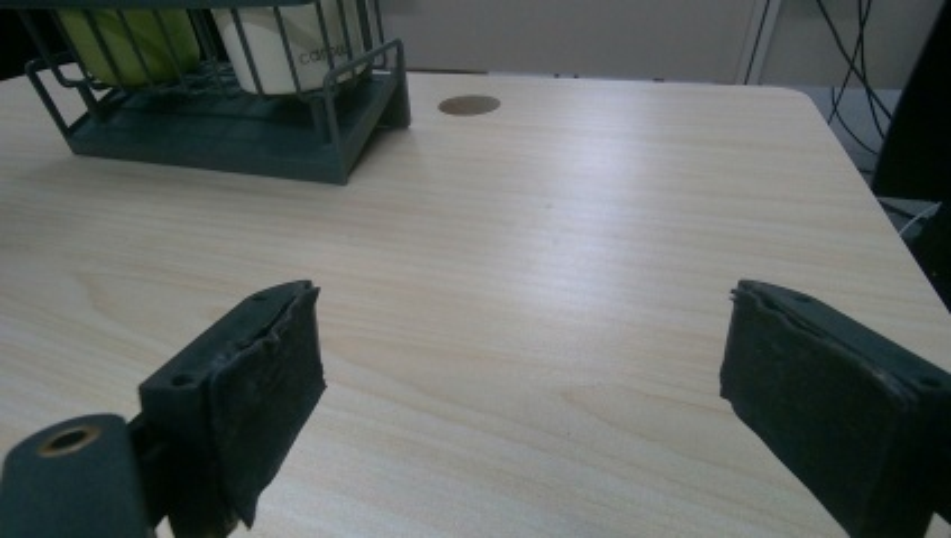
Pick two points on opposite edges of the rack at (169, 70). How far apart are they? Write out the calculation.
Physical size ≈ 25.2 cm
Edge pixels: (37, 91), (407, 91)
Size in pixels = 407 - 37 = 370 px
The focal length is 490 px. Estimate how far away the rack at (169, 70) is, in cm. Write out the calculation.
Distance = focal length · physical size / size in pixels = 490 · 25.2 / 370 = 33.4 cm
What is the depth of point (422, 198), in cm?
27.0
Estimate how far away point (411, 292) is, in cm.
20.5
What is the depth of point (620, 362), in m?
0.169
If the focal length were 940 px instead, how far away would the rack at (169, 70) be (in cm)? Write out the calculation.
Distance = focal length · physical size / size in pixels = 940 · 25.2 / 370 = 64.0 cm
